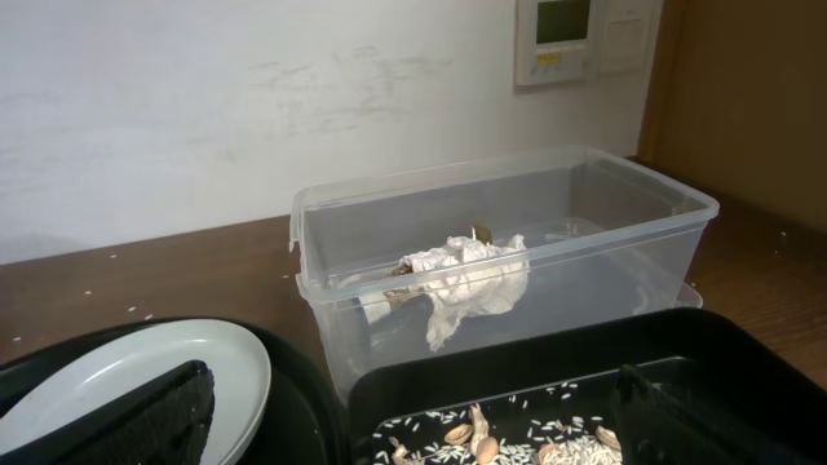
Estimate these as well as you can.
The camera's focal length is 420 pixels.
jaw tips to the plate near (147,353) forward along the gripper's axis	20.5 centimetres
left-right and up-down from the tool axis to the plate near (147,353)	left by 22.4 centimetres, down by 17.0 centimetres
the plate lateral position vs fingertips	left by 22.4 centimetres
